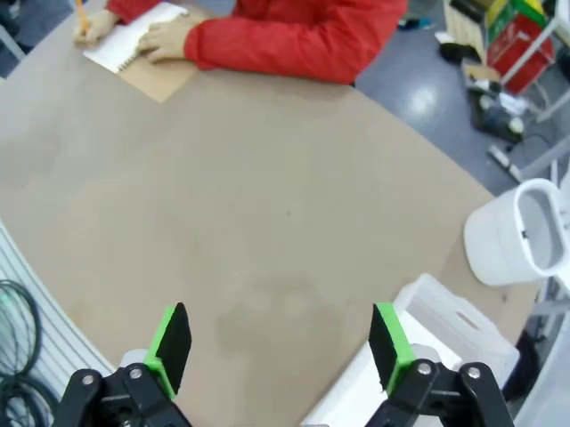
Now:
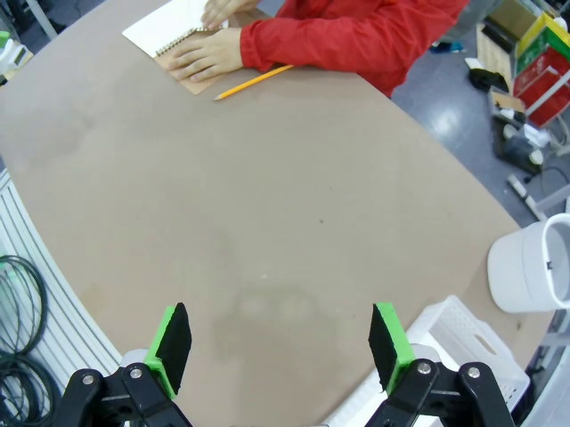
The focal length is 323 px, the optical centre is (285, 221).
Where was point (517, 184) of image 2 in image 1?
[499, 154]
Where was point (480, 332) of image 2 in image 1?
[460, 309]
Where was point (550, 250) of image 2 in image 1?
[525, 218]
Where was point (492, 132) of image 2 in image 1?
[469, 104]
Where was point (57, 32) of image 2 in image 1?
[25, 53]
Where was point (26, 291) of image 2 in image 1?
[19, 312]
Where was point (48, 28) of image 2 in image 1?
[17, 52]
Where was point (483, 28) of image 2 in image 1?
[450, 2]
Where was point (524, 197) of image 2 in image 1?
[507, 167]
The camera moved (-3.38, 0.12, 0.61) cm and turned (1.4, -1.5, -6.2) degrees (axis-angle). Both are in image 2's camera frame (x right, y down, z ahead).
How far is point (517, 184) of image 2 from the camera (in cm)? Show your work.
In image 1: (499, 154)
Lens distortion: too large to triangulate
Depth by eye ~ 148.6 cm
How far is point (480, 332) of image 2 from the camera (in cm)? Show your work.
In image 1: (460, 309)
Lens distortion: too large to triangulate
Depth by eye ~ 36.1 cm
